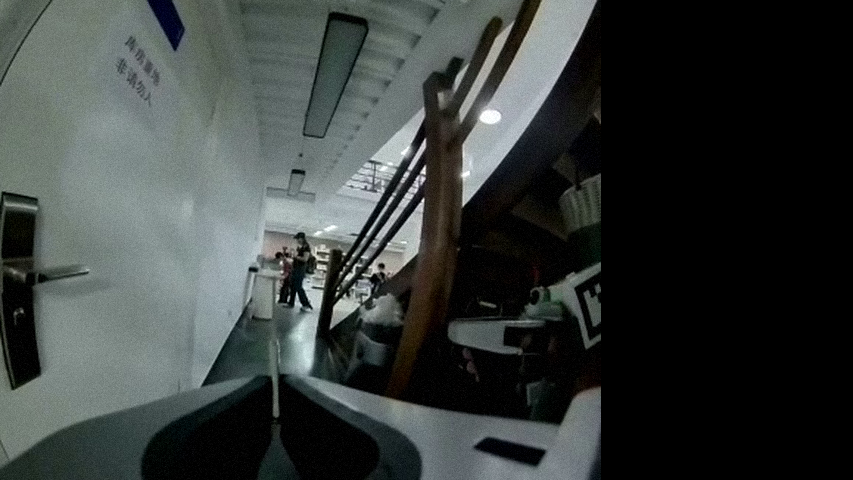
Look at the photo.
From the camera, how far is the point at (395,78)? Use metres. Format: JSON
{"answer_m": 1.569}
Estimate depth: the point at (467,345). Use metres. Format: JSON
{"answer_m": 0.192}
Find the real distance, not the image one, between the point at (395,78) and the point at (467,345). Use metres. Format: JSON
{"answer_m": 2.046}
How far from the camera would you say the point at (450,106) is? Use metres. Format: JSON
{"answer_m": 1.158}
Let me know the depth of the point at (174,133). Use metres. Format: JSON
{"answer_m": 0.716}
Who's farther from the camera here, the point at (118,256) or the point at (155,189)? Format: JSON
{"answer": "point at (155,189)"}
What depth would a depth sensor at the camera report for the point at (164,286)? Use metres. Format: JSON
{"answer_m": 0.757}
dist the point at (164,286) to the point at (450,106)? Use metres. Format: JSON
{"answer_m": 1.790}
